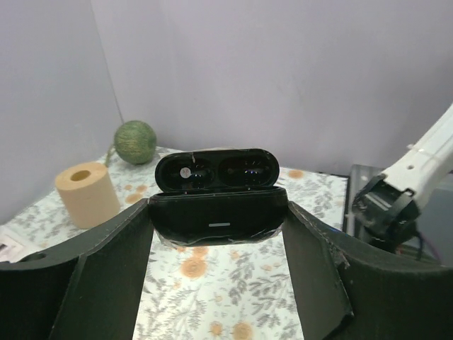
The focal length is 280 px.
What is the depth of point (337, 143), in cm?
70.4
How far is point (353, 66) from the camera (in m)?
0.598
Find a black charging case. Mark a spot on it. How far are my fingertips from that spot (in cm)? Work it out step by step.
Where the fingertips would meet: at (218, 206), depth: about 14.9 cm
Black charging case: at (221, 198), depth: about 12.6 cm
Ahead = object depth - fingertip depth = 12.6 - 14.9 = -2.3 cm
Right of the fingertips: about 0.1 cm
Down from the fingertips: about -0.6 cm
Straight-line distance = sqrt(ahead^2 + right^2 + down^2) = sqrt((-2.3)^2 + 0.1^2 + (-0.6)^2) = 2.4 cm
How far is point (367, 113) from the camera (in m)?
0.639
